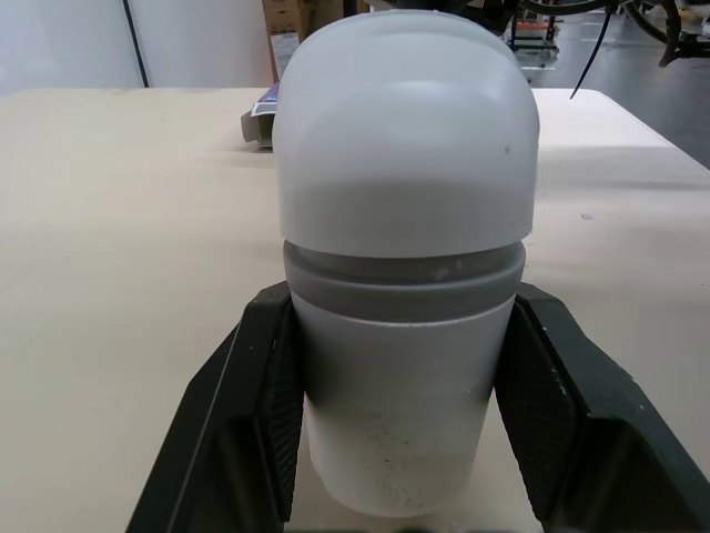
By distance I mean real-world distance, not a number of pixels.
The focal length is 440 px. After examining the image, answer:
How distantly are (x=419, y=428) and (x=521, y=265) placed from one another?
1.33 inches

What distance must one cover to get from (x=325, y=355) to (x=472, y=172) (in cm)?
3.8

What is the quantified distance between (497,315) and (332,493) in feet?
0.19

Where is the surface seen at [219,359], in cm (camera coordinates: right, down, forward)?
(-2.1, 1.4, 6.6)

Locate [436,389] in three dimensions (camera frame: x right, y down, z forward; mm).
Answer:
(13, 21, 73)

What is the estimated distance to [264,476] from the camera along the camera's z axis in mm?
63

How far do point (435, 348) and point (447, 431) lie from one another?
0.02 meters

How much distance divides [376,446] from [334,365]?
2.0cm

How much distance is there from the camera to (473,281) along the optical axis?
0.06 meters

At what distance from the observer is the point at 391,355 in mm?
68

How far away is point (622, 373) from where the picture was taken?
6.2 centimetres

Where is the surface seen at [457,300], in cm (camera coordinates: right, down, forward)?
(1.5, 0.5, 6.4)

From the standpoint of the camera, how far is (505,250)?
0.07 metres

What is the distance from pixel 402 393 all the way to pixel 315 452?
0.04 m

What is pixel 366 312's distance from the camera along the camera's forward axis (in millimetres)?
65

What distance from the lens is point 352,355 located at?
0.230 feet

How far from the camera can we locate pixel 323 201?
0.06 meters

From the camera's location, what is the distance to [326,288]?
0.07 metres
